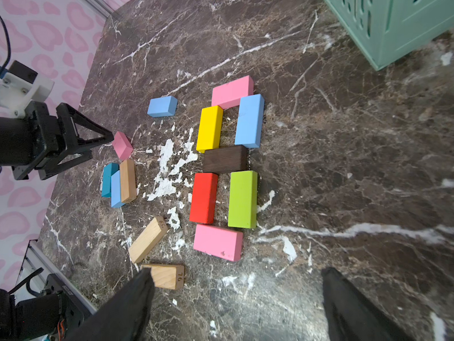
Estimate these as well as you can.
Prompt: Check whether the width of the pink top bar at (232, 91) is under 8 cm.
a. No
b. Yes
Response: b. Yes

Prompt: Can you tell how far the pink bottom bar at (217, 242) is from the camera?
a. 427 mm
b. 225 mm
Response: b. 225 mm

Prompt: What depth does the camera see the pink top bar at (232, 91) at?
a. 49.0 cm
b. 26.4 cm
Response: b. 26.4 cm

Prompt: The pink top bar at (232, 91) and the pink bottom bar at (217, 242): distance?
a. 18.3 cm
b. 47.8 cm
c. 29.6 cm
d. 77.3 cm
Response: a. 18.3 cm

